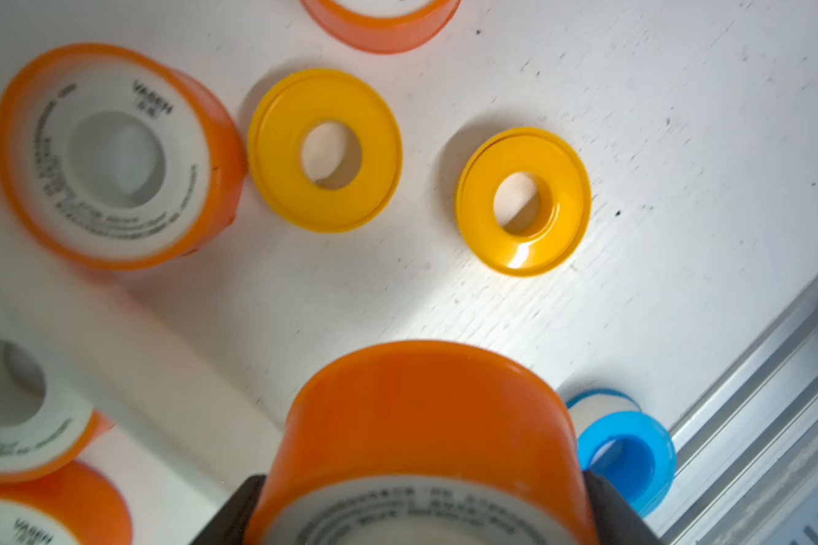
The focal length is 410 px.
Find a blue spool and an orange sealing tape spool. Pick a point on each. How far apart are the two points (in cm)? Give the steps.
Blue spool: at (632, 440), depth ≈ 18.9 cm
Orange sealing tape spool: at (117, 146), depth ≈ 16.0 cm
Offset in the image plane ≈ 24.4 cm
Depth offset = 18.9 - 16.0 = 2.9 cm
Straight-line distance = sqrt(offset in the image plane^2 + depth offset^2) = sqrt(24.4^2 + 2.9^2) = 24.6 cm
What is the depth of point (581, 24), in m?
0.175
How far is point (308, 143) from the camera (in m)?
0.169
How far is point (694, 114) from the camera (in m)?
0.188
